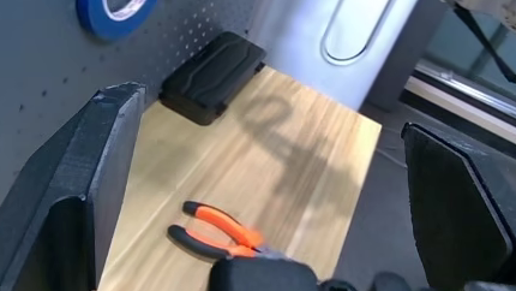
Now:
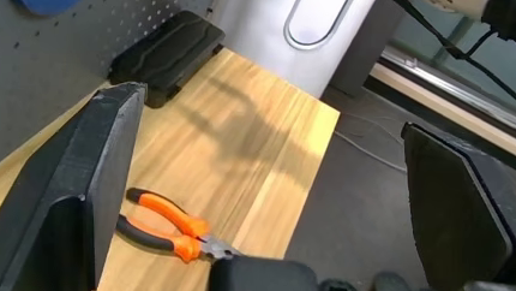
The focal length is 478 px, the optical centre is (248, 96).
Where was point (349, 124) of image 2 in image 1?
[387, 139]
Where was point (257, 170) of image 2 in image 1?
[304, 185]
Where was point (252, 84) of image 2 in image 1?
[294, 100]
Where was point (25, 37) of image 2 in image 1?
[93, 62]
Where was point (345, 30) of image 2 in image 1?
[380, 45]
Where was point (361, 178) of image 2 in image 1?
[401, 193]
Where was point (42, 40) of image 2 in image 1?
[106, 63]
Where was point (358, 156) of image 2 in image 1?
[396, 171]
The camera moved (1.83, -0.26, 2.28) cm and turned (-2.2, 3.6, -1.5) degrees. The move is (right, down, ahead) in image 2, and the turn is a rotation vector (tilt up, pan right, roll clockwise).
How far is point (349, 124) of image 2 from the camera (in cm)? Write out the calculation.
Same point in image 1: (387, 139)
Lens distortion: small
Corrected for the turn = (387, 139) rotated by (2.2, -3.6, 1.5) degrees = (354, 123)
Parallax in x = 354 - 349 = 5 px, too small to triangulate
Depth by eye ≈ 168.1 cm
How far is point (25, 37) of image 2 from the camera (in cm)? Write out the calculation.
Same point in image 1: (93, 62)
Lens distortion: small
Corrected for the turn = (93, 62) rotated by (2.2, -3.6, 1.5) degrees = (60, 38)
Parallax in x = 60 - 25 = 35 px
Pixels from centre = 60 - 248 = -188 px
Depth = (focal length × move right - pixels from centre × move ahead) / parallax = (478 × 1.83 - (-188) × 2.28) / 35 = (874.74 - (-428.64)) / 35 = 1303.38 / 35 = 37.2 cm
